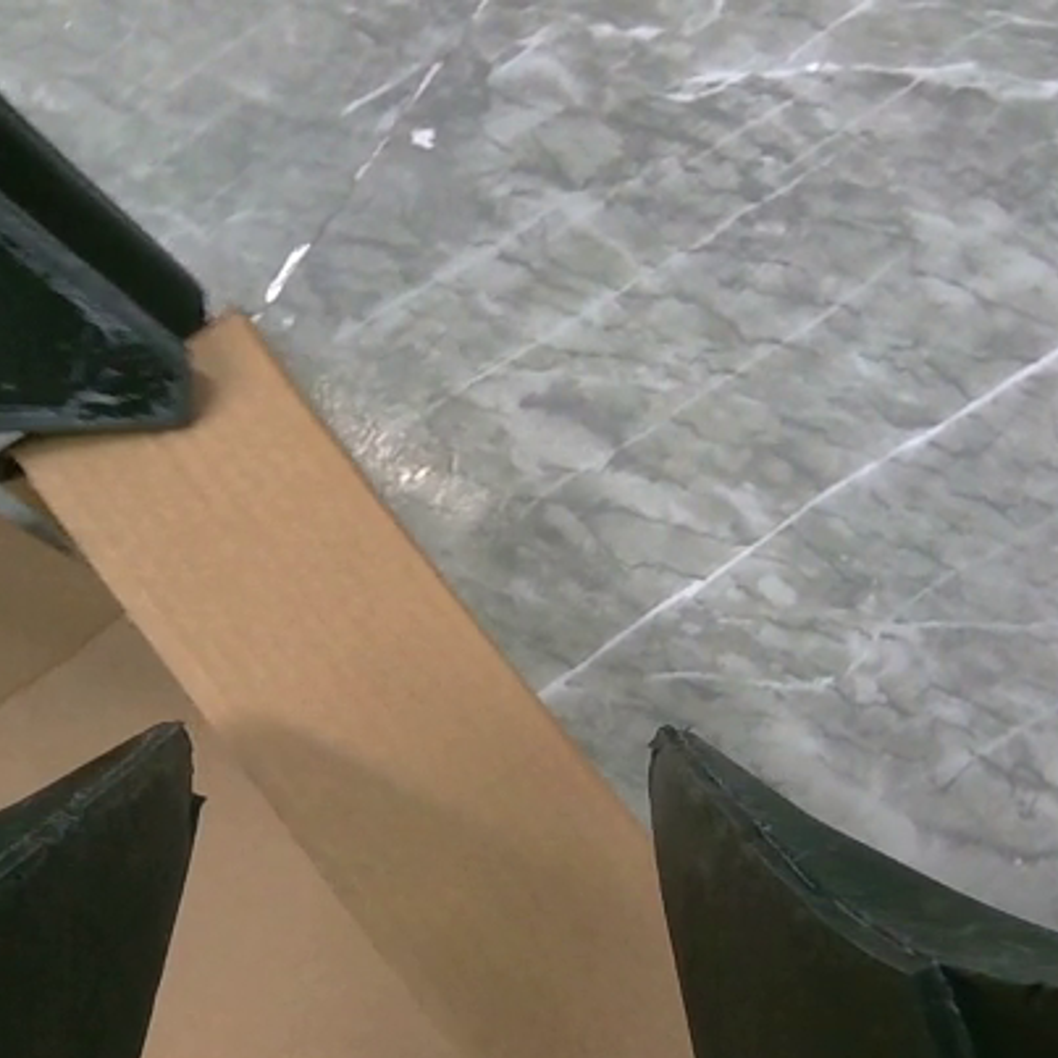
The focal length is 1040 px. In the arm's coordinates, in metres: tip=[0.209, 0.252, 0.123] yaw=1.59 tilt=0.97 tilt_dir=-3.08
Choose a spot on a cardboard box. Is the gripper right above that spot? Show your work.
Cardboard box: at (416, 1048)
Going straight down, the gripper lands at: (424, 751)
Error right in the image: about -0.013 m
Error up in the image: about -0.076 m
Image right, in the arm's axes = (cos(yaw), sin(yaw)) = (cos(1.59), sin(1.59)) = (-0.019, 1.000)
Image up, in the arm's axes = (-sin(yaw), cos(yaw)) = (-1.000, -0.019)
Move = error right * image right + error up * image up = -0.013 * (-0.019, 1.000) + (-0.076) * (-1.000, -0.019) = (0.076, -0.012) m
Goal = tip + move = (0.209, 0.252) + (0.076, -0.012) = (0.285, 0.240) m
Distance to move = sqrt(0.076^2 + (-0.012)^2) = 0.077 m
Lined up (within 0.02 m)? 0.077 >= 0.02, so no
